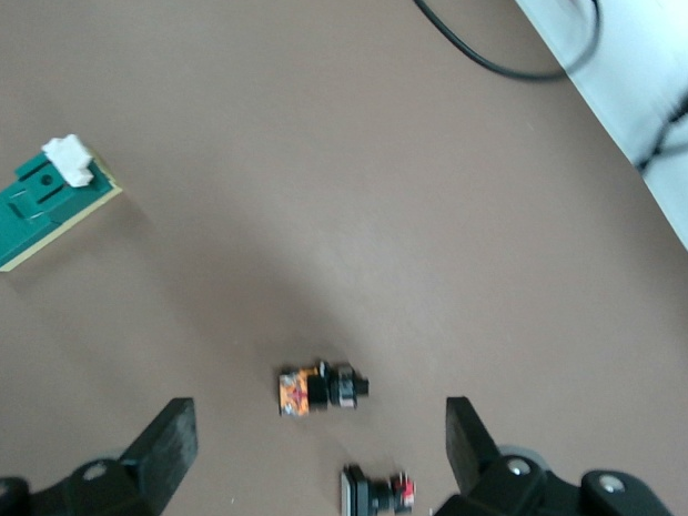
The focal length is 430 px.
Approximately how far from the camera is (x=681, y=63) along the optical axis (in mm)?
357

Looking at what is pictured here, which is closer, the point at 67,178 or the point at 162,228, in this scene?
the point at 67,178

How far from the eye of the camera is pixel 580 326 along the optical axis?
0.411 metres

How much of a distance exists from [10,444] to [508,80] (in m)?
0.557

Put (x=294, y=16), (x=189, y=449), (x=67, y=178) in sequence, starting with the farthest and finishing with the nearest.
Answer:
(x=294, y=16) > (x=67, y=178) > (x=189, y=449)

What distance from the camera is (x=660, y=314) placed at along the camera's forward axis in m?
0.418

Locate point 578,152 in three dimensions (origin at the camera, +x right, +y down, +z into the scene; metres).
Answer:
(0.229, -0.103, 0.413)

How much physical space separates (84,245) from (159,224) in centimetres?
6.6

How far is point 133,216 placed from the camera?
380mm

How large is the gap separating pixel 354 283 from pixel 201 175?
0.168m

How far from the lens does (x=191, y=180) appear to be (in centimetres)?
38.4

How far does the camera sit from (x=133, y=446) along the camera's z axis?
11.7cm

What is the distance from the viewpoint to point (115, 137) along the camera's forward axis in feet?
1.246

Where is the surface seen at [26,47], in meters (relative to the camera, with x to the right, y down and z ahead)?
(-0.278, -0.184, 0.375)

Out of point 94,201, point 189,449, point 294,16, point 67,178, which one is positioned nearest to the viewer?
point 189,449

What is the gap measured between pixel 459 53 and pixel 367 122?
0.112m

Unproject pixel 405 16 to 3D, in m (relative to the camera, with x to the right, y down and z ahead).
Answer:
(0.058, -0.228, 0.400)

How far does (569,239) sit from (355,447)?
0.284m

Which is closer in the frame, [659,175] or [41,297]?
[41,297]

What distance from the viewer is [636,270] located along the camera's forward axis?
1.366 ft

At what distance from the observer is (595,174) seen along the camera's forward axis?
1.358ft

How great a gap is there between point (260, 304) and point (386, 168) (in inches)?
6.71

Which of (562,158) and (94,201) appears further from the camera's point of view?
(562,158)
